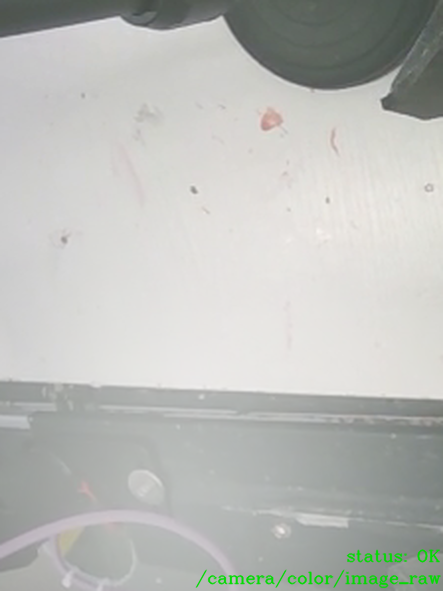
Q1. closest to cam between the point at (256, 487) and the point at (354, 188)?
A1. The point at (354, 188).

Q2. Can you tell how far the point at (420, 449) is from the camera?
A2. 42.6 cm.

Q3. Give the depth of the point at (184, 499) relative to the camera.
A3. 53.6 cm.

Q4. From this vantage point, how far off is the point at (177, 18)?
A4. 23.6 cm.

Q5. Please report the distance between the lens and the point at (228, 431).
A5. 49.3 cm.

